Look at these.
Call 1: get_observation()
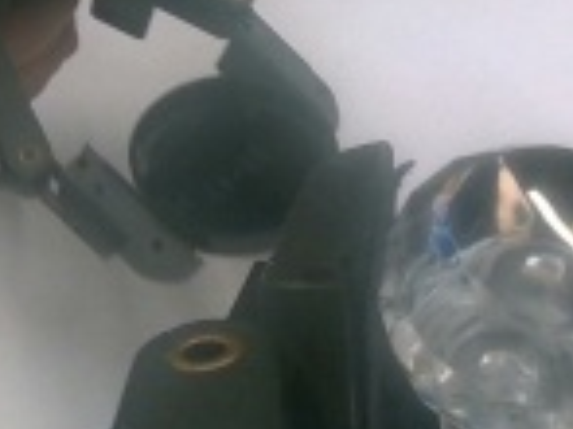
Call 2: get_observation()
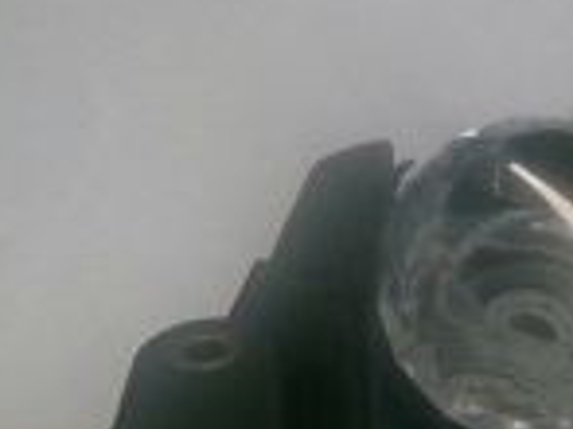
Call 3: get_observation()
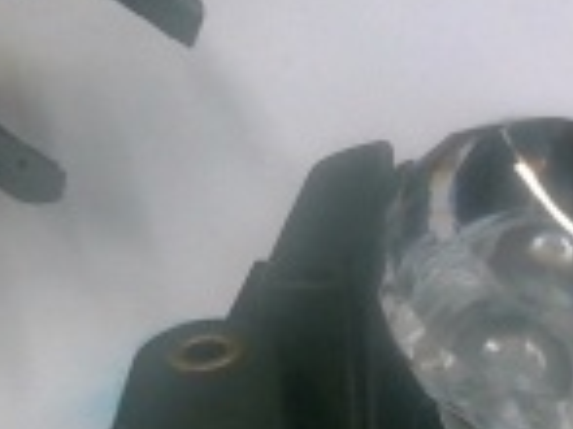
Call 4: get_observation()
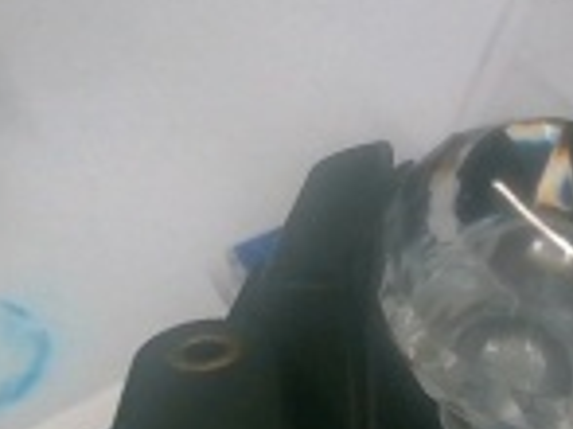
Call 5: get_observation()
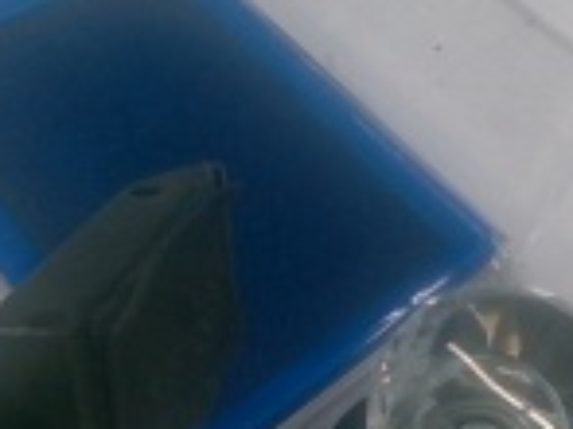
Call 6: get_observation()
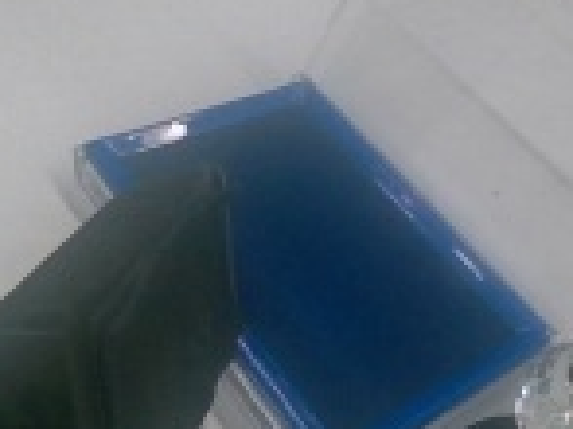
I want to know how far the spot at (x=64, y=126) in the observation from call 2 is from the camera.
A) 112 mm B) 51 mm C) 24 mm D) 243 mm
D
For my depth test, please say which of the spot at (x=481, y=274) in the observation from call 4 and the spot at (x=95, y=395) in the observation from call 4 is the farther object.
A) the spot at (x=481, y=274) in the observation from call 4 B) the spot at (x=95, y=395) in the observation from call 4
B
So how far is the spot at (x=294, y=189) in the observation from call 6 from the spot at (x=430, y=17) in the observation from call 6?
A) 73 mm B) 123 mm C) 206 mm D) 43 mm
A
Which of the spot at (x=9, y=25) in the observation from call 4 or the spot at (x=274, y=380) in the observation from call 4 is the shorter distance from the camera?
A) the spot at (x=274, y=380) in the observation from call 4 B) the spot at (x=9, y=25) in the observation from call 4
A
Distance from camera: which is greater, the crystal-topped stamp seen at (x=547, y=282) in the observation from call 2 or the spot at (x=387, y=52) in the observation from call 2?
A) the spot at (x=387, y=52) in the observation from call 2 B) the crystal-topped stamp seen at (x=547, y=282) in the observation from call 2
A
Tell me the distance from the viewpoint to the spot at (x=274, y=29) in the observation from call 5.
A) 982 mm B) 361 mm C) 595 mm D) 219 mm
D
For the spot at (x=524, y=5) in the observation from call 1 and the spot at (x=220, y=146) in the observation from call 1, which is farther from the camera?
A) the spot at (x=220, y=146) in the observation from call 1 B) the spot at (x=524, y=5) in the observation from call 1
B
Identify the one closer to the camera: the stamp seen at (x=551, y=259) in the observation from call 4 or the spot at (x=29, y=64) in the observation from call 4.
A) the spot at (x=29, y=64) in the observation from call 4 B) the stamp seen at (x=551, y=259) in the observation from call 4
B
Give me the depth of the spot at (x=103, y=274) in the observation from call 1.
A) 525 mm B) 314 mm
B
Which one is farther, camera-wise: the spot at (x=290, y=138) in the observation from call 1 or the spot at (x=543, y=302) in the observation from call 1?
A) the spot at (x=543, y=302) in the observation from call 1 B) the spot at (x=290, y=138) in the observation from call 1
B
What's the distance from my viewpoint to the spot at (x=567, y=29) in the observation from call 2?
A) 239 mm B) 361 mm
A
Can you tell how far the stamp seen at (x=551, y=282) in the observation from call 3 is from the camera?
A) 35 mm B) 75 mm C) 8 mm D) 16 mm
B
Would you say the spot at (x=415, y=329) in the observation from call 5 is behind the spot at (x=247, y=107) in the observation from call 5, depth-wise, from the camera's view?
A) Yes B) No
B
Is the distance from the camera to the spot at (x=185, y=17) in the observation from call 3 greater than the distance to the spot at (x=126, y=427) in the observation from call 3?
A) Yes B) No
A
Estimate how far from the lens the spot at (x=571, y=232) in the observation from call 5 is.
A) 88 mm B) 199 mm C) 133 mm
B
